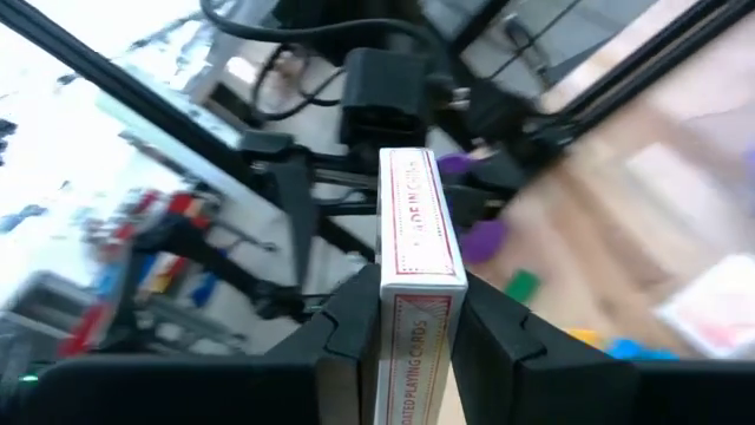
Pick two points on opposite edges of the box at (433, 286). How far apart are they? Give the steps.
True span ≈ 1.8 cm
Opposite edges: (381, 286), (466, 287)
Span in pixels = sqrt((466 - 381)^2 + (287 - 286)^2) = 85 px
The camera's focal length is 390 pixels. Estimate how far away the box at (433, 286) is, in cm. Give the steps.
Depth = focal length * true span / span in pixels = 390 * 1.8 / 85 = 8.3 cm
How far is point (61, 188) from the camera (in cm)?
391.2
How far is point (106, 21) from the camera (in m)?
3.528
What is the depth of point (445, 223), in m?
0.099
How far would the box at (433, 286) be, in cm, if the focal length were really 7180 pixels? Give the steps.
Depth = focal length * true span / span in pixels = 7180 * 1.8 / 85 = 152.0 cm
